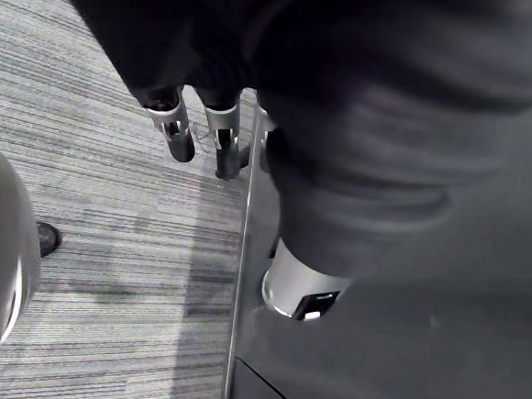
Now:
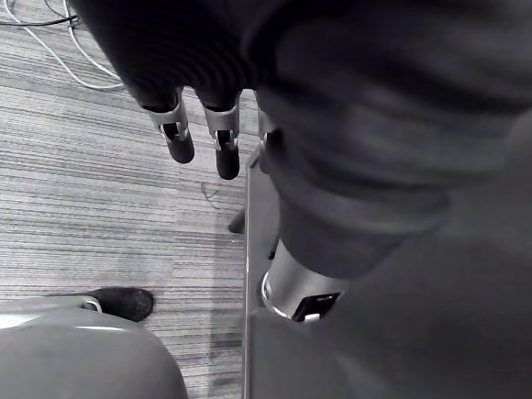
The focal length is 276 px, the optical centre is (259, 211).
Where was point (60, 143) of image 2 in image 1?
[48, 50]
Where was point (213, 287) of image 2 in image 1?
[195, 226]
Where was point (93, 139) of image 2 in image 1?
[84, 53]
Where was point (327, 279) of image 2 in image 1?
on the gripper
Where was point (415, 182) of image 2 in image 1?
on the gripper
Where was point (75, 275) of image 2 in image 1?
[57, 193]
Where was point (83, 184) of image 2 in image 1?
[70, 100]
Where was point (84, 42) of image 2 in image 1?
out of view
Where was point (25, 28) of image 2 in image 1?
out of view
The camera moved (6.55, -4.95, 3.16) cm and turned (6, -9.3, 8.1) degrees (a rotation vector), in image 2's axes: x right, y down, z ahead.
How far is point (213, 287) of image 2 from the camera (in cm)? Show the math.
In image 1: (195, 226)
Lens distortion: small
Without the rotation = (195, 226) rotated by (-6, 9.3, -8.1) degrees = (245, 260)
Disparity in x = 245 - 213 = 32 px
Pixels from centre = 245 - 259 = -14 px
Depth = (focal length × move right - pixels from centre × move ahead) / disparity = (276 × 6.55 - (-14) × 3.16) / 32 = (1807.8 - (-44.24)) / 32 = 1852.04 / 32 = 57.9 cm
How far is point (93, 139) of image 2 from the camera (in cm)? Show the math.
In image 1: (84, 53)
Lens distortion: small
Without the rotation = (84, 53) rotated by (-6, 9.3, -8.1) degrees = (132, 120)
Disparity in x = 132 - 93 = 39 px
Pixels from centre = 132 - 259 = -127 px
Depth = (focal length × move right - pixels from centre × move ahead) / disparity = (276 × 6.55 - (-127) × 3.16) / 39 = (1807.8 - (-401.32)) / 39 = 2209.12 / 39 = 56.6 cm
